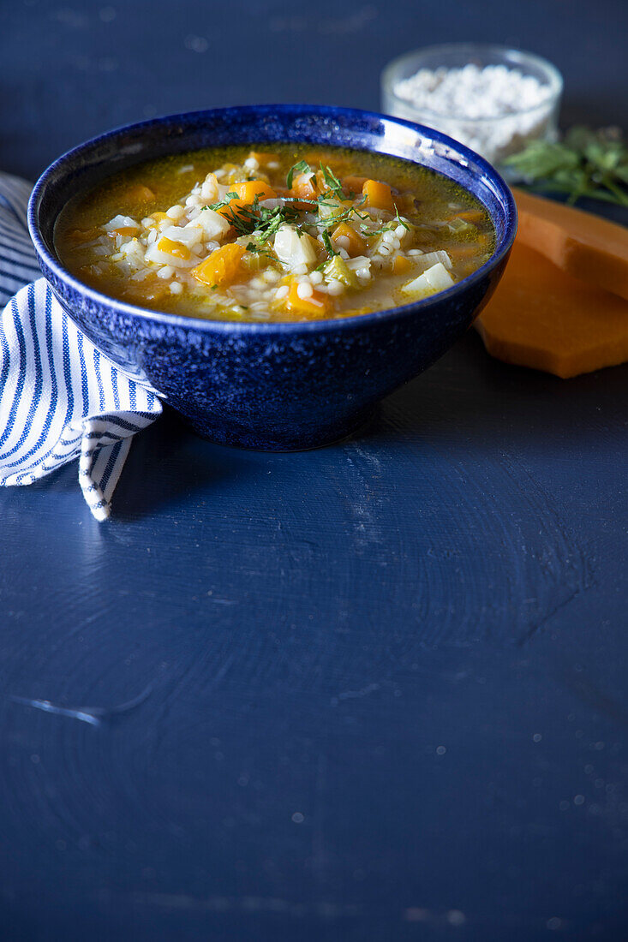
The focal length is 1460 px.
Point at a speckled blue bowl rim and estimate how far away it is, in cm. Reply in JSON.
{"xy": [278, 325], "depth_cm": 46.6}
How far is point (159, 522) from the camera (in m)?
0.518
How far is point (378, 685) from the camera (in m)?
0.465
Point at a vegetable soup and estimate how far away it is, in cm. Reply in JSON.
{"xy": [273, 234], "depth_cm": 52.8}
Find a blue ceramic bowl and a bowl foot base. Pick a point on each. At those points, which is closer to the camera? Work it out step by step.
Blue ceramic bowl: at (273, 357), depth ~ 47.5 cm
Bowl foot base: at (278, 436), depth ~ 53.3 cm
Compare the depths: 47.5 < 53.3
Closer to the camera: blue ceramic bowl
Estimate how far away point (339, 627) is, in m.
0.481
